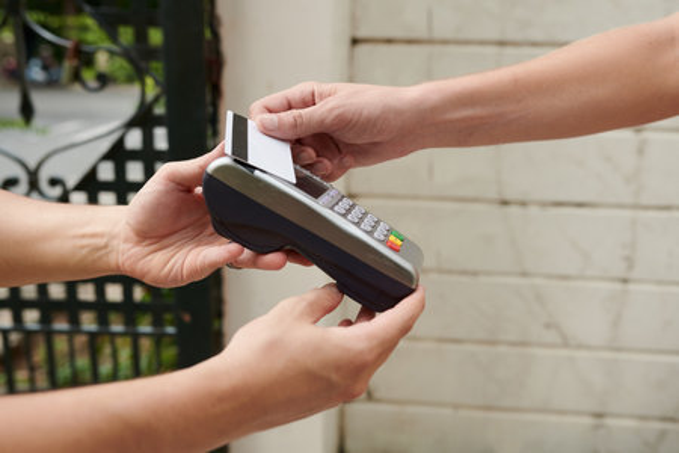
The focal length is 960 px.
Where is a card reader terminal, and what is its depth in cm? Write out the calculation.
Position in the image: (313, 230)
Edge pixels: (204, 175), (418, 280)
Size in pixels = sqrt((418 - 204)**2 + (280 - 175)**2) = 238 px
Real size ~ 17.4 cm
Depth = focal length * real size / size in pixels = 960 * 17.4 / 238 = 70.2 cm
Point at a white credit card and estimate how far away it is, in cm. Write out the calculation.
Position in the image: (257, 147)
Edge pixels: (227, 124), (296, 180)
Size in pixels = sqrt((296 - 227)**2 + (180 - 124)**2) = 89 px
Real size ~ 6.9 cm
Depth = focal length * real size / size in pixels = 960 * 6.9 / 89 = 74.4 cm
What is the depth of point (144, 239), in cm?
82.0
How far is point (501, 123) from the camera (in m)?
0.868
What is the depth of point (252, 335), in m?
0.664
